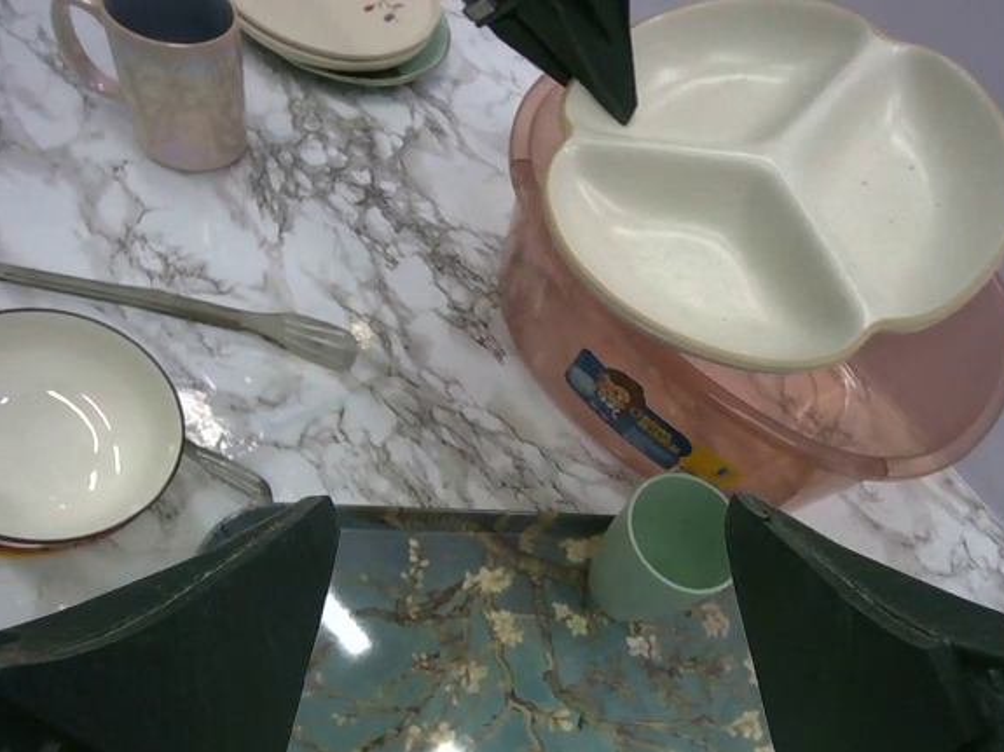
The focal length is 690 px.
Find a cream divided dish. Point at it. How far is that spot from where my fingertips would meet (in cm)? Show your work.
Where the fingertips would meet: pixel (528, 513), depth: about 14.9 cm
Cream divided dish: pixel (809, 191), depth: about 31.0 cm
Ahead = object depth - fingertip depth = 31.0 - 14.9 = 16.1 cm
Right of the fingertips: about 12.1 cm
Down from the fingertips: about -12.5 cm
Distance = sqrt(ahead^2 + right^2 + down^2) = sqrt(16.1^2 + 12.1^2 + (-12.5)^2) = 23.7 cm
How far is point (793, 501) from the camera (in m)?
0.525
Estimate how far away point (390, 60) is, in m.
0.638
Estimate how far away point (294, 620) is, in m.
0.124
